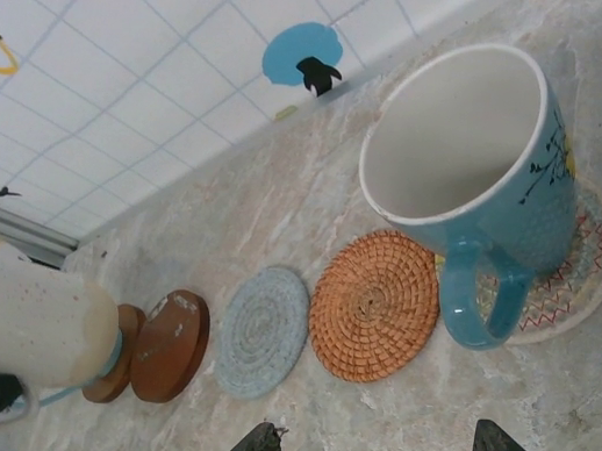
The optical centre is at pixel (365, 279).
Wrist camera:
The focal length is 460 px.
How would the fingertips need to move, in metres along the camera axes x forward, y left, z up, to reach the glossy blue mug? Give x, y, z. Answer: 0.137, -0.049, 0.093
